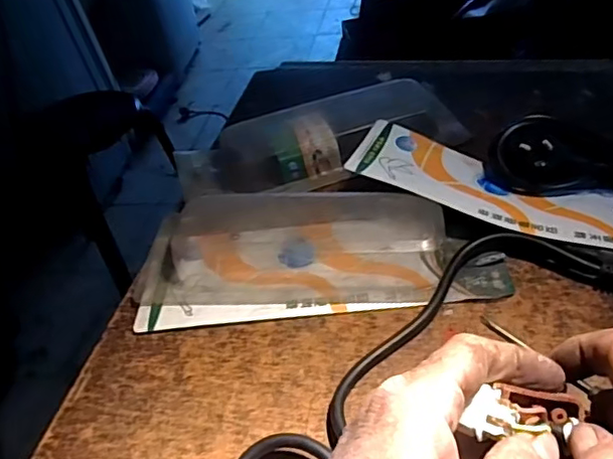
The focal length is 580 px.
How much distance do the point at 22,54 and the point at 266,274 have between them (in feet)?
5.08

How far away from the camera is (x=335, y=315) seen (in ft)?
1.23

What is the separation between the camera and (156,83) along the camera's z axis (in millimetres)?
2353

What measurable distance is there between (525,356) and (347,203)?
0.19m

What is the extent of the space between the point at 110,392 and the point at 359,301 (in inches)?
6.36

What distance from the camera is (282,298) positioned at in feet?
1.27

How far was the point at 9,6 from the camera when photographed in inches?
63.50

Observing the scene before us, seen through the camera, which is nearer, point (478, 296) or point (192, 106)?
point (478, 296)

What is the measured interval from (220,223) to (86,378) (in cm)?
12.6

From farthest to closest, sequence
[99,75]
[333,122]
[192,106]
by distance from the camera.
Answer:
1. [192,106]
2. [99,75]
3. [333,122]

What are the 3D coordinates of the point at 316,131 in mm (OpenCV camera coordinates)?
(9, -80, 473)

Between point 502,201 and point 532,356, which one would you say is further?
point 502,201

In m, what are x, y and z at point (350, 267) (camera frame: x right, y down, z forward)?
(0.031, 0.026, 0.401)

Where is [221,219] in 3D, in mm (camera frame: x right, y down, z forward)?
(-56, -7, 396)

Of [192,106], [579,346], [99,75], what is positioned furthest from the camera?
[192,106]

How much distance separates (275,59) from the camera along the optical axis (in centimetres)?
264.7

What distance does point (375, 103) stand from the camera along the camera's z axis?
48.7cm

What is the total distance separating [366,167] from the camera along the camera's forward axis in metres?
0.41

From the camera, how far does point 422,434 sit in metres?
0.21

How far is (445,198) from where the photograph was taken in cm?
39.9

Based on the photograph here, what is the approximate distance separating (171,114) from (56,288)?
0.93 meters

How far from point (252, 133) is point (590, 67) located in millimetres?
357

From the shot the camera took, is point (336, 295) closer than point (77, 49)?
Yes
